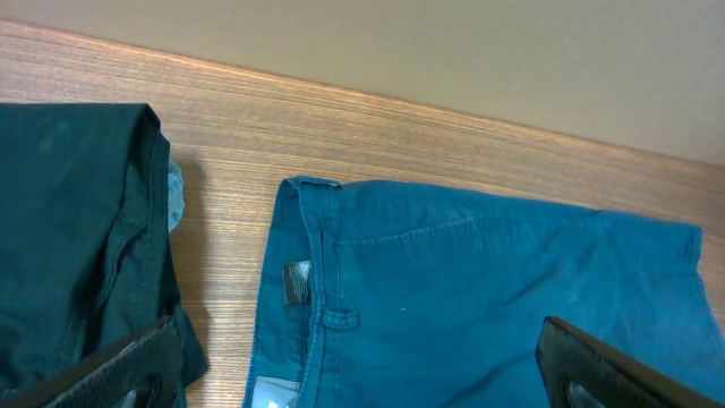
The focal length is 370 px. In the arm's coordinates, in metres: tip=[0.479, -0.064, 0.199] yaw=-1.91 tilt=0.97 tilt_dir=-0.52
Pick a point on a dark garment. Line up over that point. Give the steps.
Dark garment: at (446, 268)
Spot straight below the gripper: (291, 375)
Offset right in the image ≈ 0.134 m
Offset up in the image ≈ 0.095 m
Image right, in the arm's axes = (cos(yaw), sin(yaw)) = (cos(-1.91), sin(-1.91)) = (-0.333, -0.943)
Image up, in the arm's axes = (-sin(yaw), cos(yaw)) = (0.943, -0.333)
Move = offset right × image right + offset up × image up = 0.134 × (-0.333, -0.943) + 0.095 × (0.943, -0.333) = (0.045, -0.158) m
Goal = tip + move = (0.479, -0.064) + (0.045, -0.158) = (0.524, -0.222) m
Distance to move = √(0.045² + (-0.158)²) = 0.164 m
Lined up to begin with (within 0.02 m)? 0.164 ≥ 0.02, so no
